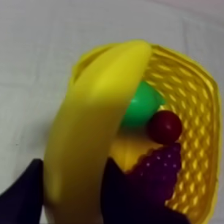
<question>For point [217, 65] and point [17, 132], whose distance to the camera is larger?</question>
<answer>Point [217, 65].</answer>
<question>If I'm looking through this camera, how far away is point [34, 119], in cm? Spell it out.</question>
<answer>Thirty-one centimetres.</answer>
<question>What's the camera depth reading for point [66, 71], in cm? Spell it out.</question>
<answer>Thirty-three centimetres.</answer>
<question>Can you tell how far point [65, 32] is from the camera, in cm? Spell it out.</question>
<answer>Thirty-five centimetres.</answer>
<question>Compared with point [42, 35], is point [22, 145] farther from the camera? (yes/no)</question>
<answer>No.</answer>
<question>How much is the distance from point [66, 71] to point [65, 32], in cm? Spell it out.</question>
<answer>Seven centimetres.</answer>
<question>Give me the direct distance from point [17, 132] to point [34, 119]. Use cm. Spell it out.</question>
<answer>Three centimetres.</answer>
